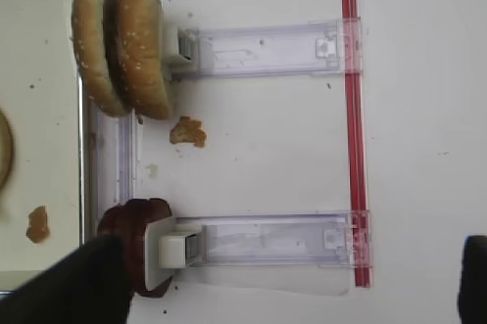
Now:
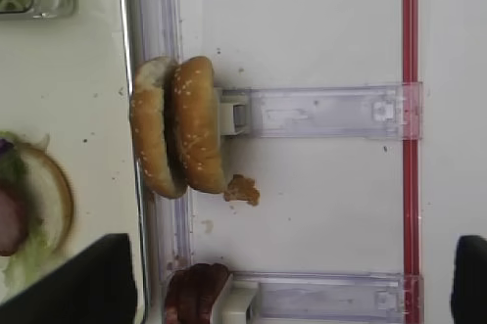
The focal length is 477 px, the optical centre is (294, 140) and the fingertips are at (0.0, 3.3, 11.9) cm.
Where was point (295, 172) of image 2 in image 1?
[242, 112]
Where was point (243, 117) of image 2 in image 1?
[190, 51]
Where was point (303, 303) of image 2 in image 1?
[248, 248]
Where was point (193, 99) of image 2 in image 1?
out of view
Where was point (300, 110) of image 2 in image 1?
[246, 50]
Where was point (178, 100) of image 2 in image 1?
[121, 4]
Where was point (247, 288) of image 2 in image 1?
[190, 229]
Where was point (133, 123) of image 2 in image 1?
[73, 14]
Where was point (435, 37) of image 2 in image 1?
out of view
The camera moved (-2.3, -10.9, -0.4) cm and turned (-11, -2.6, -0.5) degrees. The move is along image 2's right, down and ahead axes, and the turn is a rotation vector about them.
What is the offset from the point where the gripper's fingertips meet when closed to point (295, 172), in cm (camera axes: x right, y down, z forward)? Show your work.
Same point in image 1: (242, 112)
Lens distortion: small
Corrected for the turn = (242, 112) rotated by (11, 2.6, 0.5) degrees = (263, 18)
Disparity in y = 18 - 172 = -154 px
Pixels from centre = 18 - 140 = -122 px
Depth = (focal length * move down - pixels from centre * move ahead) / disparity = (477 * (-10.9) - (-122) * (-0.4)) / (-154) = (-5199.3 - 48.8) / (-154) = -5248.1 / (-154) = 34.1 cm
Right of the camera = (x - centre x) * depth / focal length = (295 - 294) * 34.1 / 477 = 0.1 cm
Down from the camera = (y - centre y) * depth / focal length = (172 - 140) * 34.1 / 477 = 2.3 cm
From the fingertips = (right, down, depth) - fingertips = (0.1, 2.3, 34.1) - (0.0, 3.3, 11.9) = (0.1, -1.0, 22.2) cm
Between the fingers? no
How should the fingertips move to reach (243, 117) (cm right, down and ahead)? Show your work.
Same point in image 1: (190, 51)
Lens distortion: small
Corrected for the turn = (190, 51) rotated by (11, 2.6, 0.5) degrees = (209, -48)
Disparity in y = -48 - 117 = -165 px
Pixels from centre = -48 - 140 = -188 px
Depth = (focal length * move down - pixels from centre * move ahead) / disparity = (477 * (-10.9) - (-188) * (-0.4)) / (-165) = (-5199.3 - 75.2) / (-165) = -5274.5 / (-165) = 32.0 cm
Right of the camera = (x - centre x) * depth / focal length = (243 - 294) * 32.0 / 477 = -3.4 cm
Down from the camera = (y - centre y) * depth / focal length = (117 - 140) * 32.0 / 477 = -1.5 cm
From the fingertips = (right, down, depth) - fingertips = (-3.4, -1.5, 32.0) - (0.0, 3.3, 11.9) = (-3.4, -4.8, 20.1) cm
Between the fingers? no
